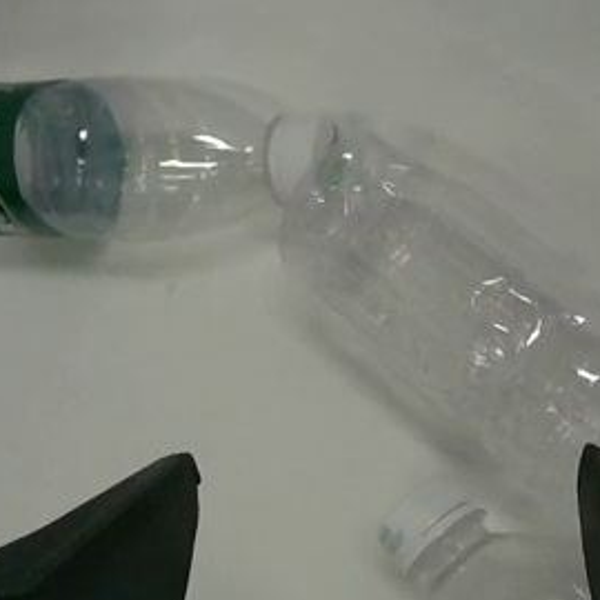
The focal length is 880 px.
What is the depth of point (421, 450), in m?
0.32
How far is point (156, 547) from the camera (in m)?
0.12
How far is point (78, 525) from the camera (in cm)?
10.9
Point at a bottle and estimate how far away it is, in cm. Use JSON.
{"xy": [110, 156], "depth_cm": 33.3}
